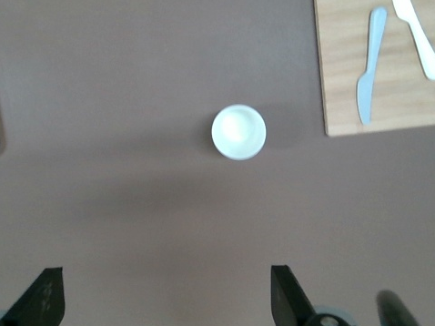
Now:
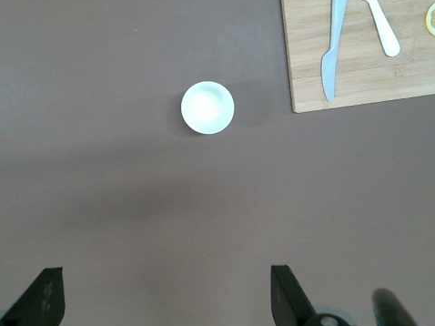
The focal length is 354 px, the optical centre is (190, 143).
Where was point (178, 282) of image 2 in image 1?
[204, 303]
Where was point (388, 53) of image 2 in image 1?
[429, 76]
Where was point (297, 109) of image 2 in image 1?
[330, 133]
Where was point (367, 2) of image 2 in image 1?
[407, 23]
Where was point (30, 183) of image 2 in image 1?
[59, 200]
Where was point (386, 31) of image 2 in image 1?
[427, 53]
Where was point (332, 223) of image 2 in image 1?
[365, 249]
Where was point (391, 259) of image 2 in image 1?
[428, 290]
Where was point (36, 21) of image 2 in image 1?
[68, 41]
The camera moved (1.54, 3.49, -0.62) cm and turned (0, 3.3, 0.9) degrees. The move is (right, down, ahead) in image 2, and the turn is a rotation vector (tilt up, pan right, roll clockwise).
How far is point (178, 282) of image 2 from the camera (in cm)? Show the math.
Match in image 1: (204, 303)
Lens distortion: small
With the camera's turn undone = (204, 303) rotated by (0, -3.3, -0.9) degrees = (186, 303)
Shift in y = 303 - 282 = 21 px
Pixels from centre = 303 - 143 = 160 px
Depth = (focal length * move down - pixels from centre * move ahead) / shift = (354 * 3.49 - 160 * (-0.62)) / 21 = (1235.46 - (-99.2)) / 21 = 1334.66 / 21 = 63.6 cm
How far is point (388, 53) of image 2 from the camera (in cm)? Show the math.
Match in image 1: (429, 76)
Lens distortion: small
With the camera's turn undone = (429, 76) rotated by (0, -3.3, -0.9) degrees = (399, 75)
Shift in y = 75 - 53 = 22 px
Pixels from centre = 75 - 143 = -68 px
Depth = (focal length * move down - pixels from centre * move ahead) / shift = (354 * 3.49 - (-68) * (-0.62)) / 22 = (1235.46 - 42.16) / 22 = 1193.3 / 22 = 54.2 cm
